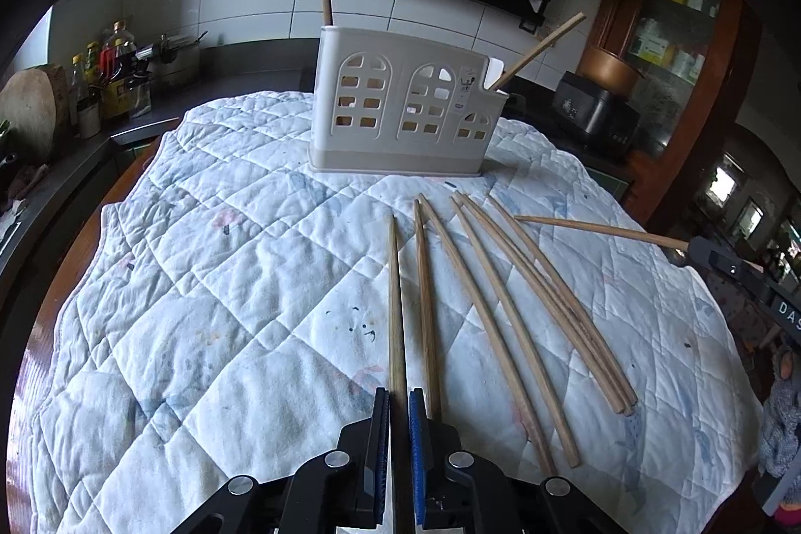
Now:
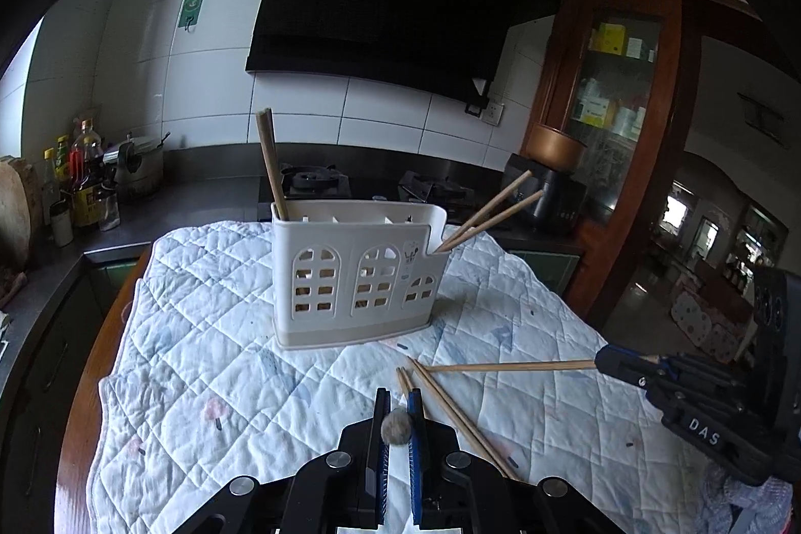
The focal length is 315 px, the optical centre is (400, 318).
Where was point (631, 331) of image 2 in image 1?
hidden
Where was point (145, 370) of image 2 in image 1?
[157, 192]
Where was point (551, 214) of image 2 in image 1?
[604, 133]
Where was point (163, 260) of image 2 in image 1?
[194, 120]
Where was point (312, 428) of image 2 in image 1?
[338, 235]
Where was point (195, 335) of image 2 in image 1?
[219, 165]
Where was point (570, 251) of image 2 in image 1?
[620, 176]
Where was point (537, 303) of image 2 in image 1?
[590, 192]
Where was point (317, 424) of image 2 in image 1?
[346, 232]
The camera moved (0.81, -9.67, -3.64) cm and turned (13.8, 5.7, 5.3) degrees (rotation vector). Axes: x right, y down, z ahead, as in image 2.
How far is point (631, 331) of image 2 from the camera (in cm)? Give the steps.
In image 1: hidden, so can't triangulate
Depth by eye ≈ 220.7 cm
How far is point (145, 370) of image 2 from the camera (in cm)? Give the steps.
In image 1: (157, 192)
Lens distortion: too large to triangulate
Depth by eye ≈ 24.2 cm
